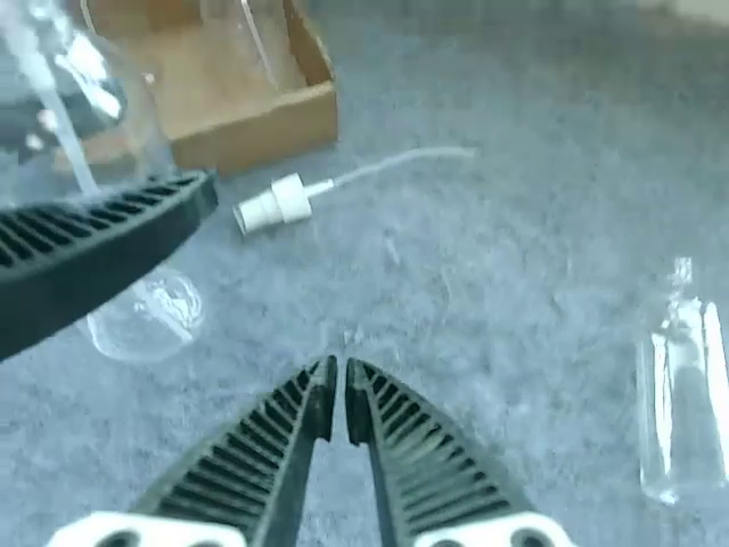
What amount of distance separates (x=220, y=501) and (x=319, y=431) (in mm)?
36

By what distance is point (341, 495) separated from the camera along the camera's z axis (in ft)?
0.756

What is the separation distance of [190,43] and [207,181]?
1.017 ft

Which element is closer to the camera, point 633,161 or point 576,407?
point 576,407

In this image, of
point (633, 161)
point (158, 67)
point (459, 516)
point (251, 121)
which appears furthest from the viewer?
point (158, 67)

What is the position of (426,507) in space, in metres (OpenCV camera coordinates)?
(0.008, 0.037, 0.082)

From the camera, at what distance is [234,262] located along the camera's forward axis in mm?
291

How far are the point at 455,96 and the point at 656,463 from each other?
0.821ft

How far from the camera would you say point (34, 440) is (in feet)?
0.796

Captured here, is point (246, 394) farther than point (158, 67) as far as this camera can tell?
No

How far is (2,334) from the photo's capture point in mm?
99

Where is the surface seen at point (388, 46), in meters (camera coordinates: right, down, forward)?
(0.008, -0.167, 0.378)

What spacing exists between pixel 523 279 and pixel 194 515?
23.4 cm

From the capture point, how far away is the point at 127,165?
0.370 feet

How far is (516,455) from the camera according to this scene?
23.8 centimetres

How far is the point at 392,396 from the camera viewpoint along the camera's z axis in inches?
4.53

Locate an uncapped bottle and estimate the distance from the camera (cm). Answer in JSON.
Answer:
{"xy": [681, 393], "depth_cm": 25.2}

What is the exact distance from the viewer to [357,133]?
1.107 feet
